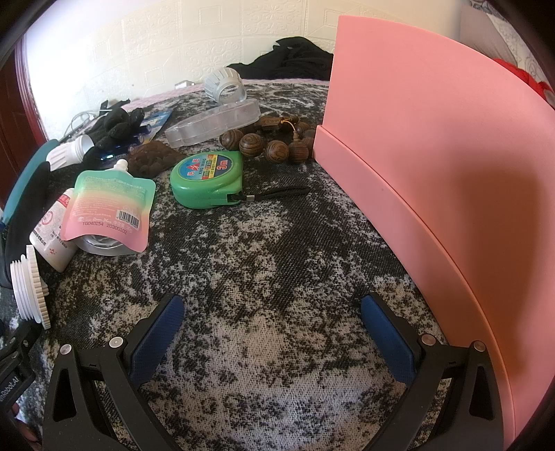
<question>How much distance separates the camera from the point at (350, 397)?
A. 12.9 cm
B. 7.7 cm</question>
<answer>B</answer>
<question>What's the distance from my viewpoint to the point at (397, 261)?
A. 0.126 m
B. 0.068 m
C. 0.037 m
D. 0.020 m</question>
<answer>A</answer>
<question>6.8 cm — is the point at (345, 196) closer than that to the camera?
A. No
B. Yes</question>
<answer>A</answer>
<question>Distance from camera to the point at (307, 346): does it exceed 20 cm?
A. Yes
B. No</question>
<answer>B</answer>
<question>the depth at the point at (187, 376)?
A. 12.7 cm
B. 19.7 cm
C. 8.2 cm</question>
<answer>C</answer>
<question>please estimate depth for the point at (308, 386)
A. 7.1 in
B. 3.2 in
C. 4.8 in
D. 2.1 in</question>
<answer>B</answer>
